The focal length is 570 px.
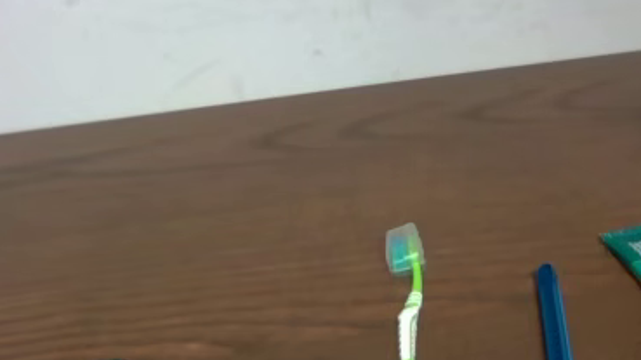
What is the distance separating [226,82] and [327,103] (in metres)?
0.111

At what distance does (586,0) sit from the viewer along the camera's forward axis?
1.889 ft

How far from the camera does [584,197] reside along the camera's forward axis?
0.397 meters

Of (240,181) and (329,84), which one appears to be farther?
(329,84)

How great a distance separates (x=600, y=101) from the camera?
1.691ft

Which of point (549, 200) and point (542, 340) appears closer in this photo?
point (542, 340)

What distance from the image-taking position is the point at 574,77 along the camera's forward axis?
56.8 cm

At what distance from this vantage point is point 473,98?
1.836 ft

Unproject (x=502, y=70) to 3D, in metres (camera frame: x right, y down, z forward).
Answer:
(0.203, -0.122, 0.609)

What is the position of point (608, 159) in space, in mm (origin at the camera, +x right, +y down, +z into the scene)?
(234, -17, 434)

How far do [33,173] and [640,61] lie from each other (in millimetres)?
624

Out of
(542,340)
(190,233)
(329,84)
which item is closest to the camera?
(542,340)

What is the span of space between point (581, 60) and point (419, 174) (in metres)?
0.290

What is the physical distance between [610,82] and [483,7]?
6.00 inches

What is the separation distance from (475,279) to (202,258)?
7.42 inches

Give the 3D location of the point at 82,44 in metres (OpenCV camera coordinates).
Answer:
(-0.232, -0.134, 0.589)

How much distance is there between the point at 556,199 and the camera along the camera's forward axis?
0.400 meters

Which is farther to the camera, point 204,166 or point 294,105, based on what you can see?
point 294,105

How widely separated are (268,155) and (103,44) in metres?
0.215

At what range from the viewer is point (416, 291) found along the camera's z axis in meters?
0.342

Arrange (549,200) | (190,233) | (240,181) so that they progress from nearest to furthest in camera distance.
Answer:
1. (549,200)
2. (190,233)
3. (240,181)

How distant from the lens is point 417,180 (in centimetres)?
44.8

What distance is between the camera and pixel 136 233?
0.444 meters
